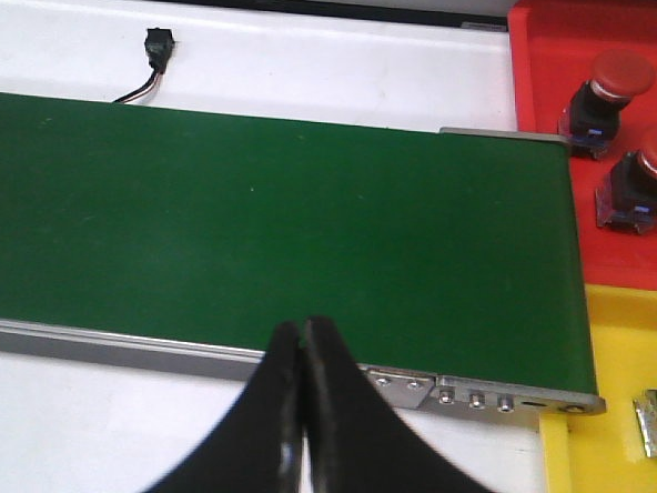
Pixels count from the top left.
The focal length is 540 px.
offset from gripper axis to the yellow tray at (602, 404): Right by 6 inches and down by 4 inches
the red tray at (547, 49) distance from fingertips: 17 inches
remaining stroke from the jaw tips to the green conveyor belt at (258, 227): 7 inches
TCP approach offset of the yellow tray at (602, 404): 4 inches
